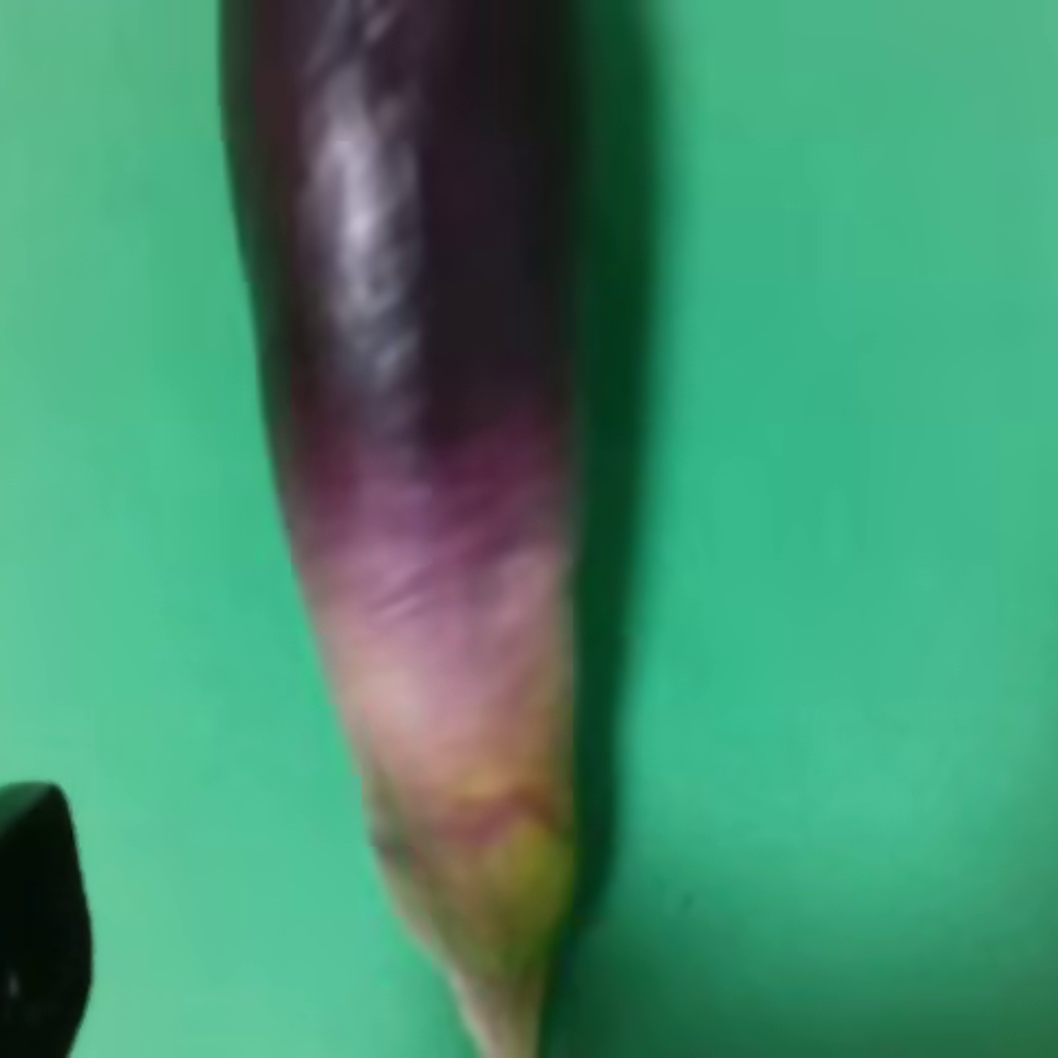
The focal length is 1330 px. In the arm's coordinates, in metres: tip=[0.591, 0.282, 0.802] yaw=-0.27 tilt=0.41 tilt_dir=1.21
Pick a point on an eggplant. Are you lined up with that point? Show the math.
Eggplant: at (430, 488)
Going straight down, the gripper lands at: (589, 752)
Offset right in the picture ~ -0.019 m
Offset up in the picture ~ 0.036 m
Picture right, in the arm's axes = (cos(yaw), sin(yaw)) = (cos(-0.27), sin(-0.27)) = (0.964, -0.267)
Picture up, in the arm's axes = (-sin(yaw), cos(yaw)) = (0.267, 0.964)
Move = offset right * picture right + offset up * picture up = -0.019 * (0.964, -0.267) + 0.036 * (0.267, 0.964) = (-0.009, 0.040) m
Target = tip + move = (0.591, 0.282) + (-0.009, 0.040) = (0.582, 0.322) m
Length of the move = sqrt((-0.009)**2 + 0.040**2) = 0.041 m
Lined up (within 0.02 m)? 0.041 >= 0.02, so no
